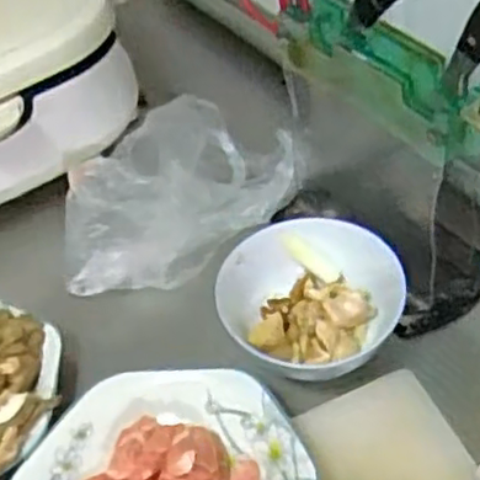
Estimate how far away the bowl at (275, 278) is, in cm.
64.5
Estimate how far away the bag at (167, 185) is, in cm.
76.0
